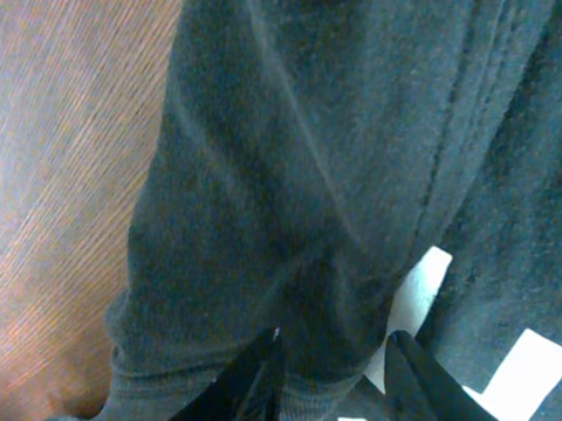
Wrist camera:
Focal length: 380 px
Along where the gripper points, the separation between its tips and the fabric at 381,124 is 0.008 m.
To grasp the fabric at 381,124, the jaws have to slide right.
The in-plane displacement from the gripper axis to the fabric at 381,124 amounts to 0.010 m right and 0.054 m up.
